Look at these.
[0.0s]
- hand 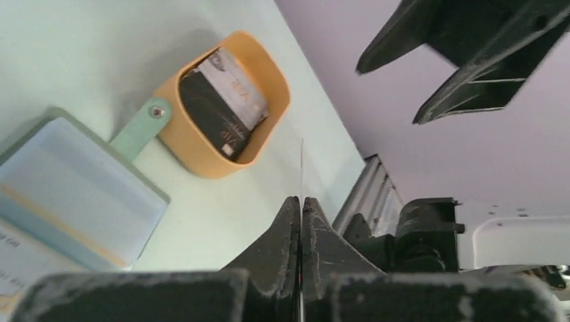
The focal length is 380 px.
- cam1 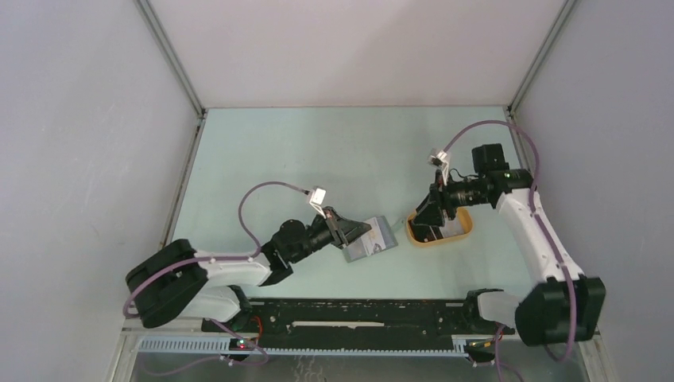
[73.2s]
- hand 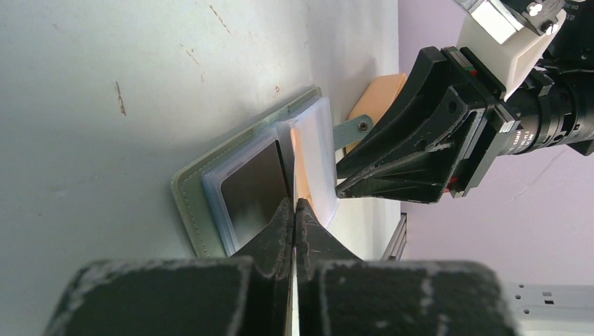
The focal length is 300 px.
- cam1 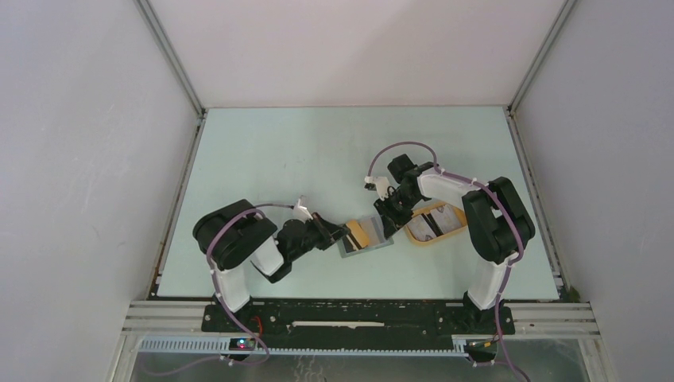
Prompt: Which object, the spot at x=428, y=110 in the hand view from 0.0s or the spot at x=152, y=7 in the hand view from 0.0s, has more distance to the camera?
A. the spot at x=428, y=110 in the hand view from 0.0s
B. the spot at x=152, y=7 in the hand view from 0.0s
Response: B.

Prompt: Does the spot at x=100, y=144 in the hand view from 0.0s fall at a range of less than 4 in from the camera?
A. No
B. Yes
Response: A.

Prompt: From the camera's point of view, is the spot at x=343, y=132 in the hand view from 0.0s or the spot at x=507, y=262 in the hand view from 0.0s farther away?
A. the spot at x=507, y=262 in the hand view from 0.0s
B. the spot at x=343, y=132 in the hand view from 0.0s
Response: B.

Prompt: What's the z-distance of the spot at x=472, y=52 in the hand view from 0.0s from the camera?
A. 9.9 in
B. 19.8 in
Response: A.

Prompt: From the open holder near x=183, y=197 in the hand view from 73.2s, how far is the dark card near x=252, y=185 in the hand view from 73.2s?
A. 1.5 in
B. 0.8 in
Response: A.

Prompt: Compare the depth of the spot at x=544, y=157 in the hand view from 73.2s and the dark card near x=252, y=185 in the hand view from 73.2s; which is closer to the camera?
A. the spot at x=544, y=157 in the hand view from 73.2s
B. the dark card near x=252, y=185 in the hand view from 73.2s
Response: B.

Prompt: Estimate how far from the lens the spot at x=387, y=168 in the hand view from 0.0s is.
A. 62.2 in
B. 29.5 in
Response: B.

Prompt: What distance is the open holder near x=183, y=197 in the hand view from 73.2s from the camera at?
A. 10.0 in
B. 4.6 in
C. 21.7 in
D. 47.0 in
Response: B.

